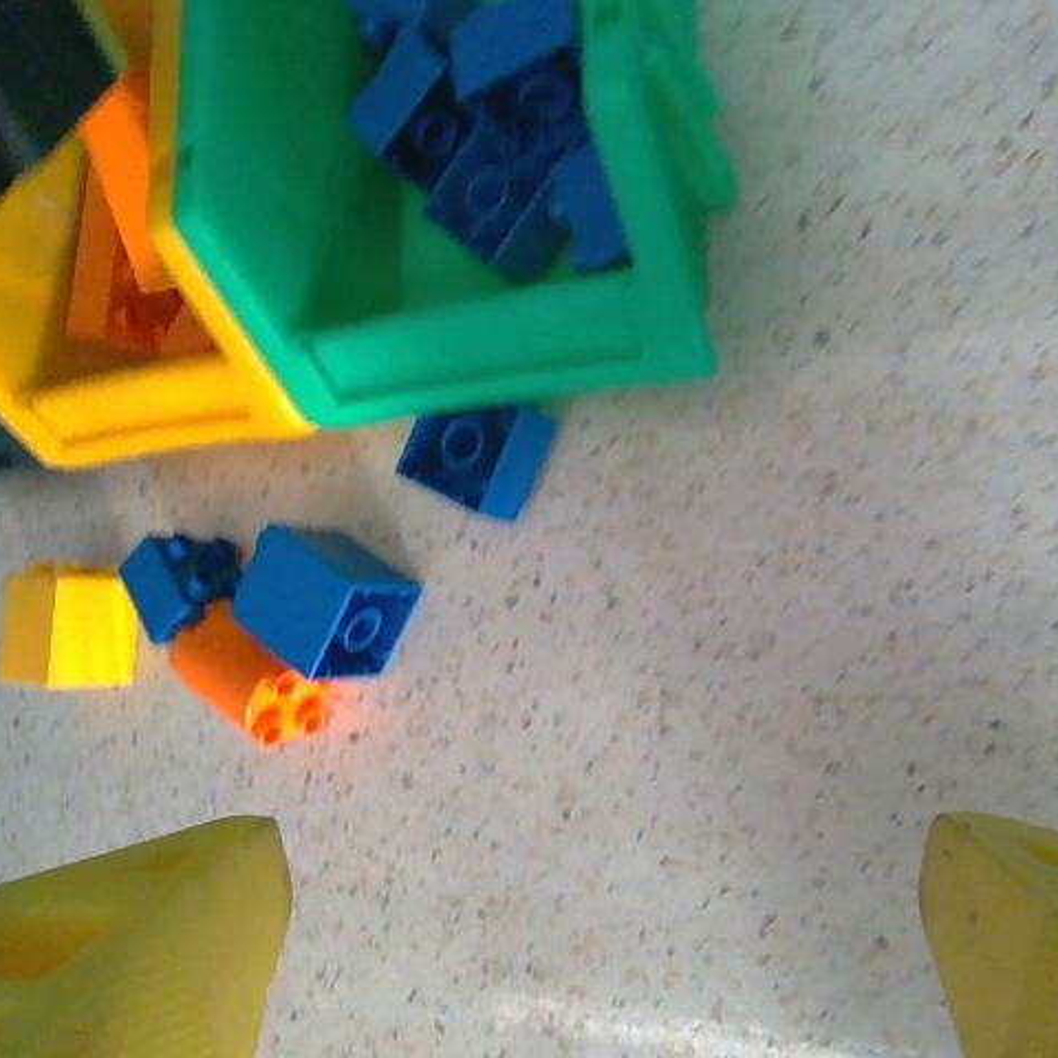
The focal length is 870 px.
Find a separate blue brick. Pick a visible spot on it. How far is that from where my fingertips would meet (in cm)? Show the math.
Where the fingertips would meet: pixel (602, 858), depth ≈ 9.3 cm
Separate blue brick: pixel (318, 600), depth ≈ 24.0 cm
Forward = object depth - fingertip depth = 24.0 - 9.3 = 14.7 cm
Right of the fingertips ≈ -7.7 cm
Down from the fingertips ≈ -1.7 cm
Straight-line distance = √(forward² + right² + down²) = √(14.7² + (-7.7)² + (-1.7)²) = 16.7 cm
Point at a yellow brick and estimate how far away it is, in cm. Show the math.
Position in the image: (69, 616)
Opposite edges: (67, 567), (67, 688)
Size in the image = 688 - 567 = 121 px
True size ≈ 4.2 cm
Depth = focal length · true size / size in the image = 870 · 4.2 / 121 = 30.2 cm
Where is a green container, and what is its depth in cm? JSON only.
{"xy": [344, 307], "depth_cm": 24.7}
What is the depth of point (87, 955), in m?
0.062
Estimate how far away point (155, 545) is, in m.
0.273
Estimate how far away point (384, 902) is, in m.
0.259
